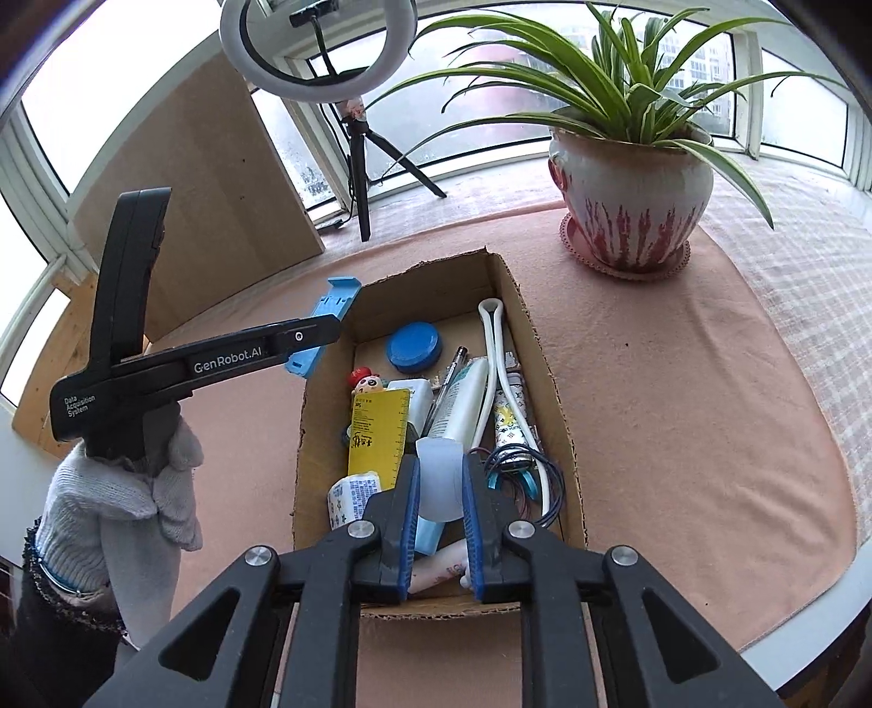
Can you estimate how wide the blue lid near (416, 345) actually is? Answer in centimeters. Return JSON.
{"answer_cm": 4.9}
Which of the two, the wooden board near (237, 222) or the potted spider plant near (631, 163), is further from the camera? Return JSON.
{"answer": "wooden board"}
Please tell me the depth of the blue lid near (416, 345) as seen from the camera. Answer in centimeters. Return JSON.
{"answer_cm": 29.2}
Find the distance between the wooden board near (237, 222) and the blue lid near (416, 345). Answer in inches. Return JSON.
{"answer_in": 16.3}
